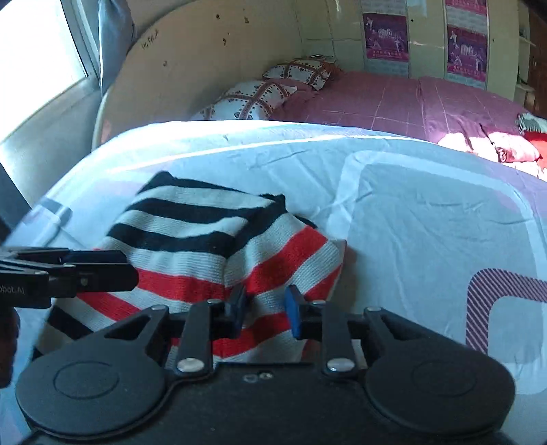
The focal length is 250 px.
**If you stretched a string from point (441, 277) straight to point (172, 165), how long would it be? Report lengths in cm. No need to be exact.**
41

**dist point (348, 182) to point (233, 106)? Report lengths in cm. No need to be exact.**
90

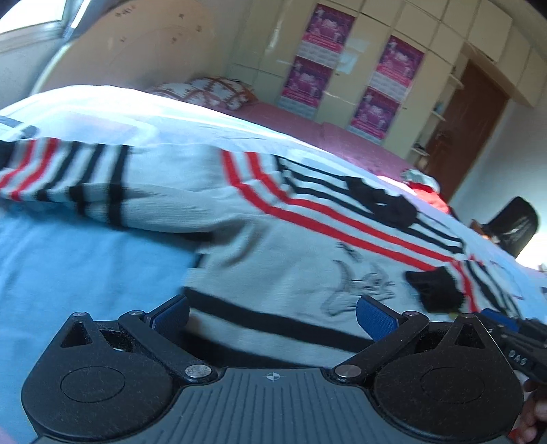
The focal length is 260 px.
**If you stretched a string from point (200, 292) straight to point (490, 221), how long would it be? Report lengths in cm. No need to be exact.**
320

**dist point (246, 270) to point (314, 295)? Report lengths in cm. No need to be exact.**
6

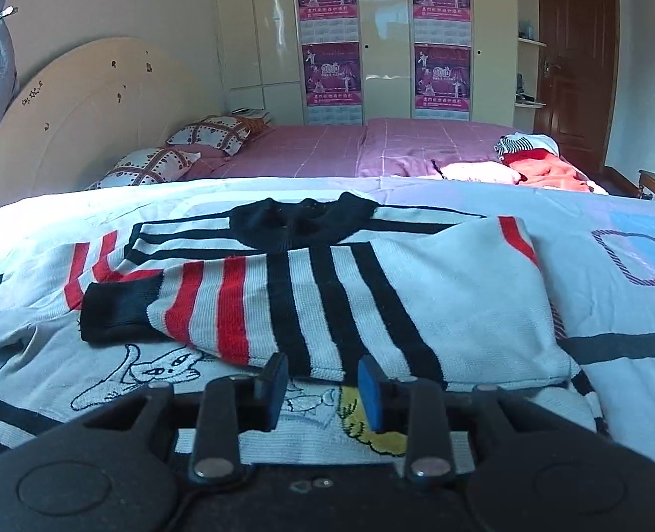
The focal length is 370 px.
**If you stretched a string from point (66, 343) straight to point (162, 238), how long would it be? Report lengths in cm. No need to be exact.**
17

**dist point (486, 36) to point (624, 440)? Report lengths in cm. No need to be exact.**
268

